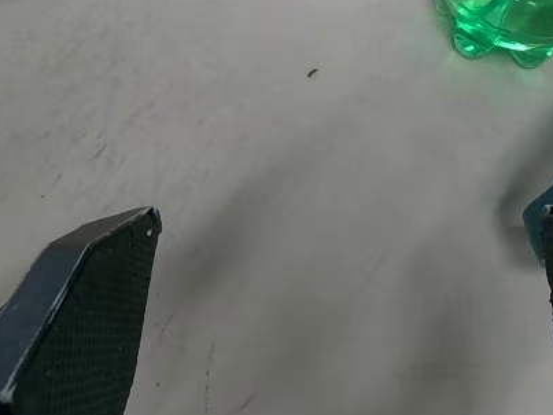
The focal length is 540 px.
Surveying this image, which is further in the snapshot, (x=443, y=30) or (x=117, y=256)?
(x=443, y=30)

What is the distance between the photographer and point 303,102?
177 millimetres

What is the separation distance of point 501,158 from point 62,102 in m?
0.141

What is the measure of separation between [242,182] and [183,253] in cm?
2.8

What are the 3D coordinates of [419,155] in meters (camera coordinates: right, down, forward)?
(0.046, -0.017, 0.172)

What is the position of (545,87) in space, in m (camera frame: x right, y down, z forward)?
(0.099, -0.044, 0.192)

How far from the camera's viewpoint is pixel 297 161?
0.540 ft

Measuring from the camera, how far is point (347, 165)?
0.167 meters

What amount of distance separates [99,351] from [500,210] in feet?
0.429

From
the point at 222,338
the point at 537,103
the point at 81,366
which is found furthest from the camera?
the point at 537,103

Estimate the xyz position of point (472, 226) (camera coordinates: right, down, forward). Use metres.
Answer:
(0.059, 0.005, 0.161)

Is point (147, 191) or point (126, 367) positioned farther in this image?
point (147, 191)

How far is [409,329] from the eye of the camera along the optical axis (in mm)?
143

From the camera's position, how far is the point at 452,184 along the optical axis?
0.550 ft

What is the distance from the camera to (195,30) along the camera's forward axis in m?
0.186

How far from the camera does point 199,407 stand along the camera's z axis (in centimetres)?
12.7

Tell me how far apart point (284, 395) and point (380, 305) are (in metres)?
0.035

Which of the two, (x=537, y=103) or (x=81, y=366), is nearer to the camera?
(x=81, y=366)

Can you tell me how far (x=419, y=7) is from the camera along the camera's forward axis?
0.674ft

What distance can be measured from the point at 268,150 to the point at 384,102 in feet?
0.151

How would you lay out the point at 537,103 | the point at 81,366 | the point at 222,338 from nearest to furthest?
the point at 81,366 < the point at 222,338 < the point at 537,103

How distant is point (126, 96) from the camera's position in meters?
0.169

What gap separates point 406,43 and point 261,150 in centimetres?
7.5
